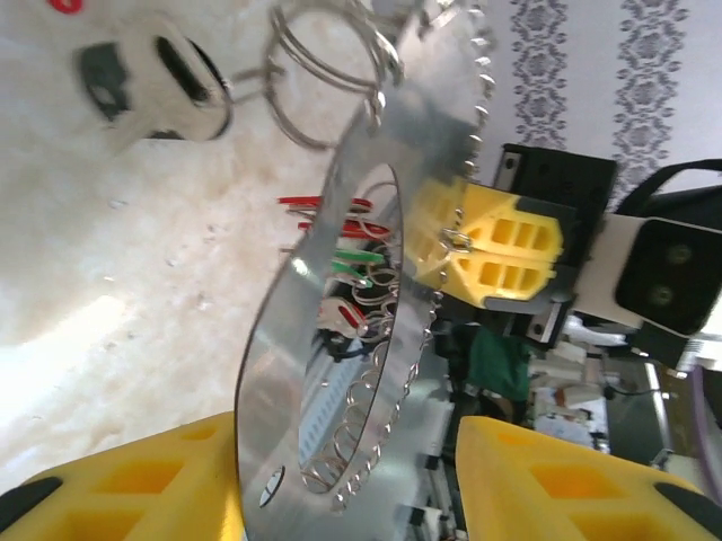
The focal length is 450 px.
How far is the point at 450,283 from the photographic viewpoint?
0.188 m

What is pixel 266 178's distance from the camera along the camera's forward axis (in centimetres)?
39.8

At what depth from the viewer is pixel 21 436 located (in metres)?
0.222

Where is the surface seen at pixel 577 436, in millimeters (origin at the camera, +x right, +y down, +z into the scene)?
(1755, 1277, 3453)

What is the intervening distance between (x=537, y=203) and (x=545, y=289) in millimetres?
44

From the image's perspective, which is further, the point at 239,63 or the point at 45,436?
the point at 239,63

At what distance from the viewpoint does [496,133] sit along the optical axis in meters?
0.702

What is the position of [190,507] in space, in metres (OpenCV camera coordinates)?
(-0.023, 0.033, 0.061)

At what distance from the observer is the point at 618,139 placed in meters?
0.644

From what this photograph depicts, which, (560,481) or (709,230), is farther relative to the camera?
(709,230)

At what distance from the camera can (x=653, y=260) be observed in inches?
7.38

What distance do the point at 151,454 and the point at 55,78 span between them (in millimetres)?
244

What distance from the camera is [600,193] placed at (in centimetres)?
20.5

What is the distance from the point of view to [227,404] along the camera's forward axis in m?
0.357

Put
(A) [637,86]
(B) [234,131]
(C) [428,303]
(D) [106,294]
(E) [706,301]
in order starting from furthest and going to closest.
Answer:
1. (A) [637,86]
2. (B) [234,131]
3. (D) [106,294]
4. (E) [706,301]
5. (C) [428,303]

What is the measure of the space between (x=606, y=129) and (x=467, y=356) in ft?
1.726

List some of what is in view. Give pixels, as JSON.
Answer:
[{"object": "blurred pale key", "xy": [147, 73]}]

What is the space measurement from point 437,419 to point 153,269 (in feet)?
2.527
